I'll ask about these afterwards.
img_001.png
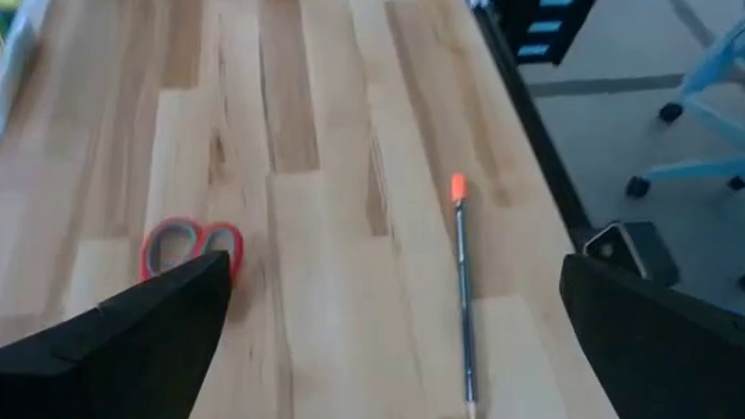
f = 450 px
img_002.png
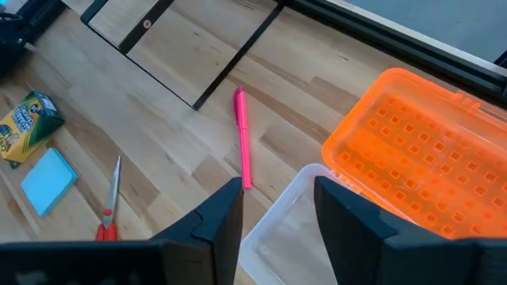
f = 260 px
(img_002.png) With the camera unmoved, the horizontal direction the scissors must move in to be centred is right.
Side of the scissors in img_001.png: left.
